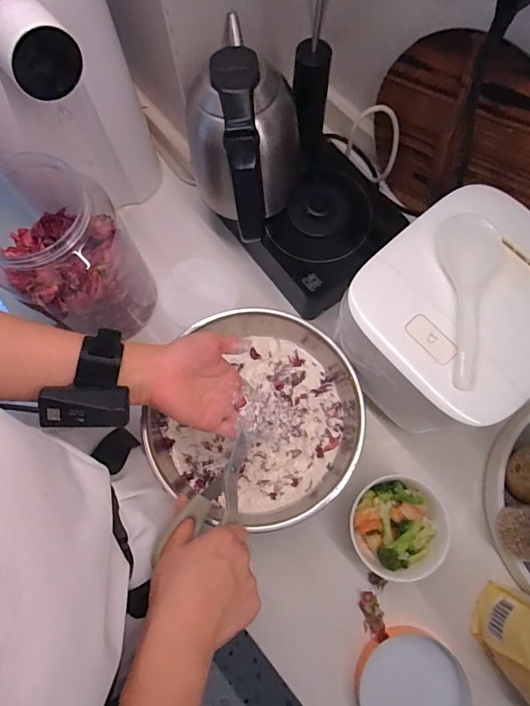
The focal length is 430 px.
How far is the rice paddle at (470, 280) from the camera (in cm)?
42.6
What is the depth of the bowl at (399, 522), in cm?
52.1
